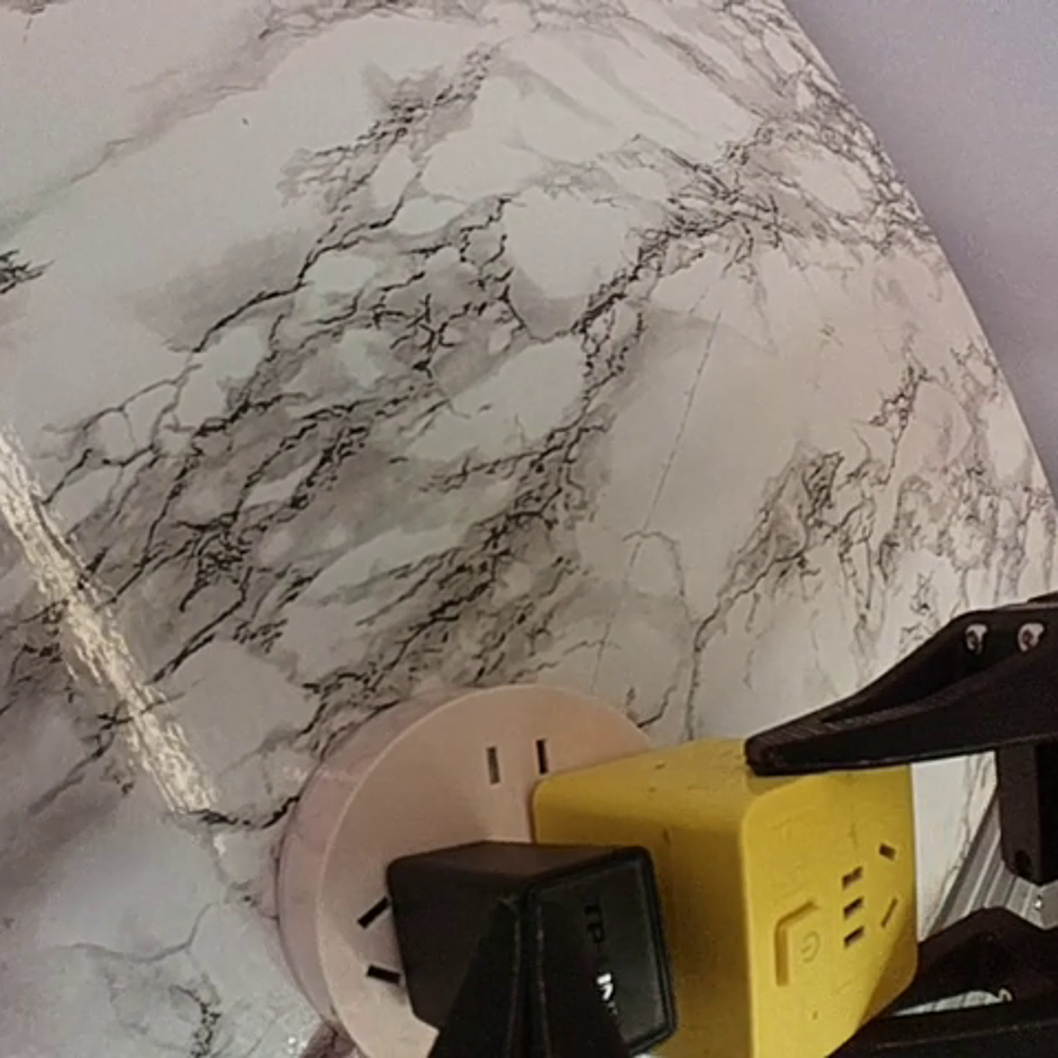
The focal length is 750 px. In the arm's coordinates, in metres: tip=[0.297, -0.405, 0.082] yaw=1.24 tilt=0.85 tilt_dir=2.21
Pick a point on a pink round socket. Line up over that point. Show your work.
Pink round socket: pixel (437, 772)
Spot straight below the gripper: (436, 892)
Offset right in the image: about 0.012 m
Offset up in the image: about 0.019 m
Image right, in the arm's axes = (cos(yaw), sin(yaw)) = (cos(1.24), sin(1.24)) = (0.325, 0.946)
Image up, in the arm's axes = (-sin(yaw), cos(yaw)) = (-0.946, 0.325)
Move = offset right * image right + offset up * image up = 0.012 * (0.325, 0.946) + 0.019 * (-0.946, 0.325) = (-0.014, 0.018) m
Target = tip + move = (0.297, -0.405) + (-0.014, 0.018) = (0.283, -0.387) m
Length of the move = sqrt((-0.014)^2 + 0.018^2) = 0.023 m
Lined up before moving (within 0.02 m)? 0.023 >= 0.02, so no
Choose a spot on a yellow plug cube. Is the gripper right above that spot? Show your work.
Yellow plug cube: pixel (785, 876)
Spot straight below the gripper: (436, 892)
Offset right in the image: about 0.045 m
Offset up in the image: about 0.001 m
Image right, in the arm's axes = (cos(yaw), sin(yaw)) = (cos(1.24), sin(1.24)) = (0.325, 0.946)
Image up, in the arm's axes = (-sin(yaw), cos(yaw)) = (-0.946, 0.325)
Move = offset right * image right + offset up * image up = 0.045 * (0.325, 0.946) + 0.001 * (-0.946, 0.325) = (0.014, 0.043) m
Target = tip + move = (0.297, -0.405) + (0.014, 0.043) = (0.311, -0.362) m
Length of the move = sqrt(0.014^2 + 0.043^2) = 0.045 m
Lined up (within 0.02 m)? 0.045 >= 0.02, so no
